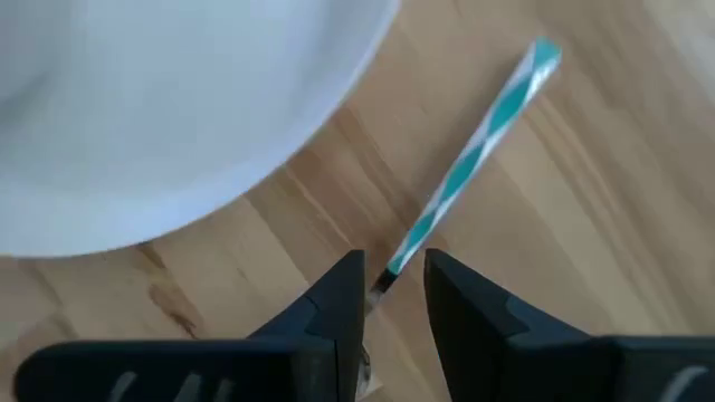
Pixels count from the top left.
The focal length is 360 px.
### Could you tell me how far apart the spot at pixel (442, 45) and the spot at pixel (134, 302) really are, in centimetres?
The distance is about 16.8 centimetres.

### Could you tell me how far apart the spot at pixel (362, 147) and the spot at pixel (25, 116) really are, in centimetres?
The distance is about 14.6 centimetres.

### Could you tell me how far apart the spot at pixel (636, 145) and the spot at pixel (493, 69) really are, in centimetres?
The distance is about 6.3 centimetres.

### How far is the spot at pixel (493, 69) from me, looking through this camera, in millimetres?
Approximately 144 millimetres.

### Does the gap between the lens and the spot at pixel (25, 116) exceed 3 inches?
Yes

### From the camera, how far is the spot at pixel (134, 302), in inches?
6.1 inches.

